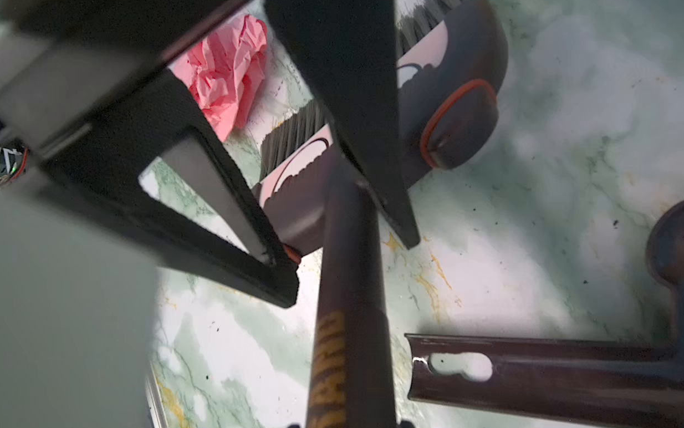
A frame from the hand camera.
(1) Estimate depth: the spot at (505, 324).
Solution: From where the picture was taken, the spot at (505, 324) is about 17.2 cm away.
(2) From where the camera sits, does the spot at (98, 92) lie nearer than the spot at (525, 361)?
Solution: yes
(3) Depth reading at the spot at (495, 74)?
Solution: In this image, the depth of the spot at (495, 74) is roughly 13.1 cm.
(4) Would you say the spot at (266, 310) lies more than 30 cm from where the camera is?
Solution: no
